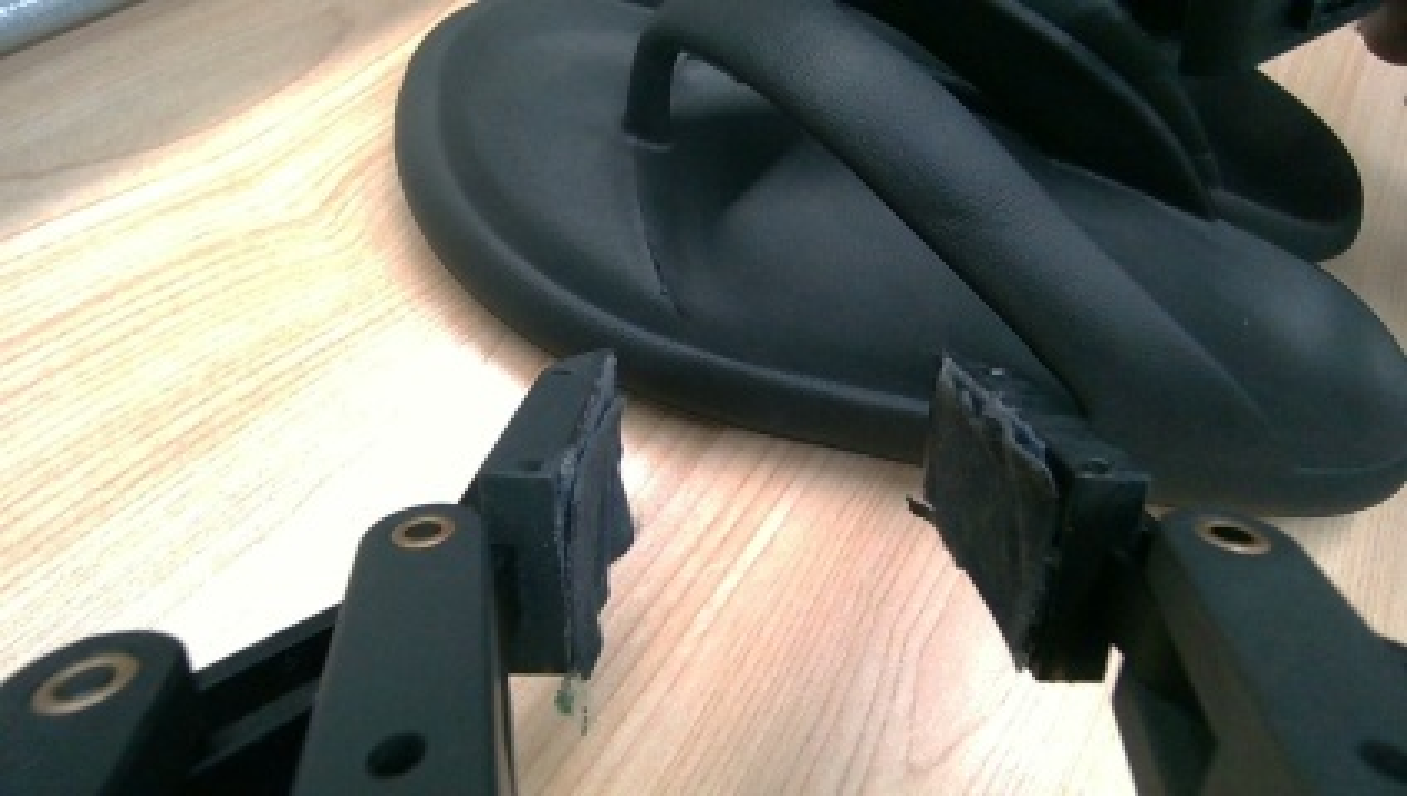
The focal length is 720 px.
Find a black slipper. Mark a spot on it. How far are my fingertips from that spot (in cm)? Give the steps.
Where the fingertips would meet: at (768, 410), depth ~ 11.2 cm
Black slipper: at (798, 240), depth ~ 17.1 cm
Forward = object depth - fingertip depth = 17.1 - 11.2 = 5.9 cm
Right of the fingertips ~ 1.2 cm
Down from the fingertips ~ -3.9 cm
Straight-line distance = sqrt(forward**2 + right**2 + down**2) = sqrt(5.9**2 + 1.2**2 + (-3.9)**2) = 7.2 cm
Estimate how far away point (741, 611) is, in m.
0.150
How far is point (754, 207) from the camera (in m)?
0.174
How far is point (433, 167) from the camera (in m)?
0.157
